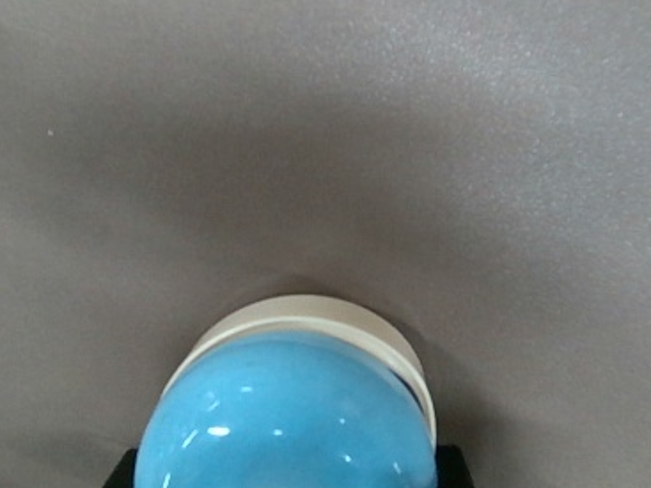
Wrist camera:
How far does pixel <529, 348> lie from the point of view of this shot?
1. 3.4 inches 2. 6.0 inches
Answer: 2
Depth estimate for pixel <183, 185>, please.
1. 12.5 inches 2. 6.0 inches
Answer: 2
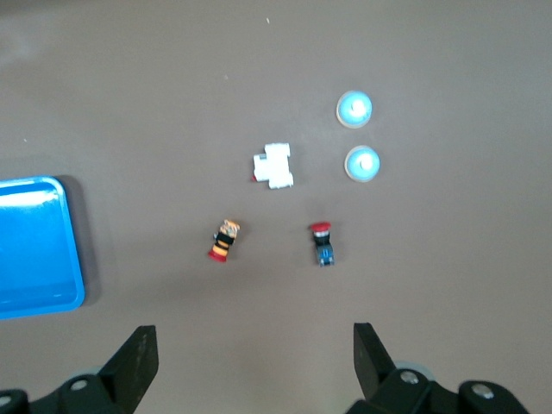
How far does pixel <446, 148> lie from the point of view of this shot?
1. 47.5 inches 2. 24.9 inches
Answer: 2
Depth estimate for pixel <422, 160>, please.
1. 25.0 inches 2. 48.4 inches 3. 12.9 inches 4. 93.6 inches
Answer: 1
